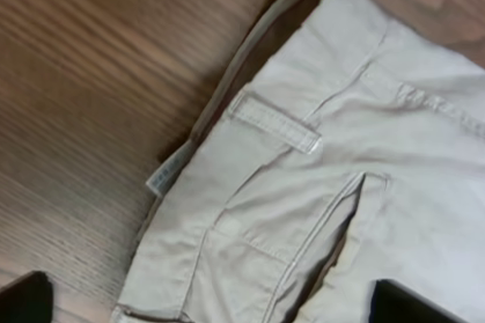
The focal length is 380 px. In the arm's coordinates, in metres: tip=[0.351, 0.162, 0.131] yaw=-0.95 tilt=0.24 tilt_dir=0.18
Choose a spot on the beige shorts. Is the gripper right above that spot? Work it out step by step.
Beige shorts: pixel (365, 158)
Going straight down, the gripper lands at: (190, 169)
Gap right in the image ≈ 0.103 m
Gap up in the image ≈ 0.005 m
Image right, in the arm's axes = (cos(yaw), sin(yaw)) = (cos(-0.95), sin(-0.95)) = (0.582, -0.813)
Image up, in the arm's axes = (-sin(yaw), cos(yaw)) = (0.813, 0.582)
Move = gap right × image right + gap up × image up = 0.103 × (0.582, -0.813) + 0.005 × (0.813, 0.582) = (0.064, -0.081) m
Goal = tip + move = (0.351, 0.162) + (0.064, -0.081) = (0.415, 0.081) m
Distance to move = √(0.064² + (-0.081)²) = 0.103 m
Lined up (within 0.02 m)? 0.103 ≥ 0.02, so no
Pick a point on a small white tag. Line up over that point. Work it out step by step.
Small white tag: pixel (163, 176)
Going straight down, the gripper lands at: (190, 169)
Gap right in the image ≈ -0.016 m
Gap up in the image ≈ -0.008 m
Image right, in the arm's axes = (cos(yaw), sin(yaw)) = (cos(-0.95), sin(-0.95)) = (0.582, -0.813)
Image up, in the arm's axes = (-sin(yaw), cos(yaw)) = (0.813, 0.582)
Move = gap right × image right + gap up × image up = -0.016 × (0.582, -0.813) + (-0.008) × (0.813, 0.582) = (-0.016, 0.008) m
Goal = tip + move = (0.351, 0.162) + (-0.016, 0.008) = (0.335, 0.170) m
Distance to move = √((-0.016)² + 0.008²) = 0.018 m
Lined up before the move (within 0.02 m)? 0.018 < 0.02, so yes
